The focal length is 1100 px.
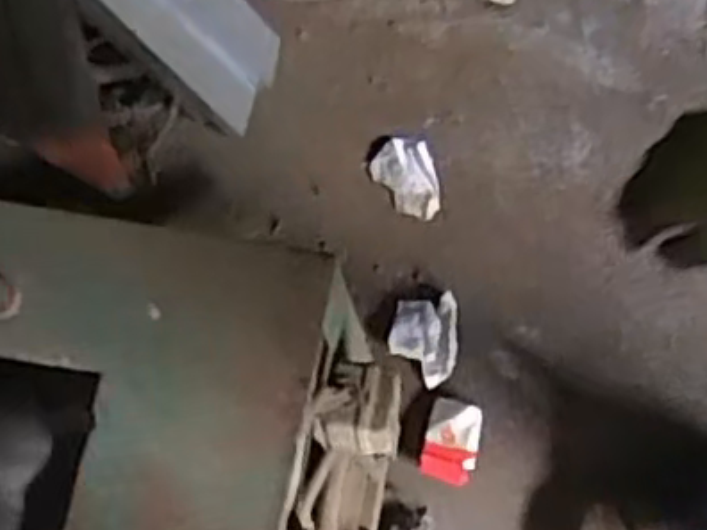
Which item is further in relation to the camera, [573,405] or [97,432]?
[573,405]

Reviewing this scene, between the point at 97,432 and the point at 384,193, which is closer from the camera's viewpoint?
the point at 97,432

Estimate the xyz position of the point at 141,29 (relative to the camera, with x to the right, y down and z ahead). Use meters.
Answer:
(-0.259, -0.289, 1.404)

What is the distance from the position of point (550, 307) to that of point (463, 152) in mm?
248

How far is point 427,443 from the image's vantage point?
1.376 m

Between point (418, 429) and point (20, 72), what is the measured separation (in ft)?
2.280

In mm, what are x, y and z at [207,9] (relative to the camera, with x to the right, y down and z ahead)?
(-187, -329, 1469)

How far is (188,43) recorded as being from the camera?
144.9cm

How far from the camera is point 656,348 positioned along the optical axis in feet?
4.624

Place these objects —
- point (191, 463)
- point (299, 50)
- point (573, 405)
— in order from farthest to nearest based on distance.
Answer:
1. point (299, 50)
2. point (573, 405)
3. point (191, 463)

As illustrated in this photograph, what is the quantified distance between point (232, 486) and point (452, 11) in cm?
106.4

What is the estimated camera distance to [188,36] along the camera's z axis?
4.735 feet

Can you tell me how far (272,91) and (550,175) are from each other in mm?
395

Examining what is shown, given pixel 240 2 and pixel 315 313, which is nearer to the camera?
pixel 315 313

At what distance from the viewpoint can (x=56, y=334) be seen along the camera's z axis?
0.700 metres

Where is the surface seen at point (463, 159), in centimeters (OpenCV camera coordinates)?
(15.0, -14.4, 151.3)

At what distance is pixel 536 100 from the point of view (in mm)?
1526

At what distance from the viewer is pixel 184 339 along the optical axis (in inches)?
27.11

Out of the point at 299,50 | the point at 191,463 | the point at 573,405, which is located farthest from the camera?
the point at 299,50

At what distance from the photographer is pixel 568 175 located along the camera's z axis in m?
1.495

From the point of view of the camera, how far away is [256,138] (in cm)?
153.1

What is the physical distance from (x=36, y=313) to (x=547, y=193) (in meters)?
0.922

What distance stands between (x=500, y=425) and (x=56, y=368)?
795 mm
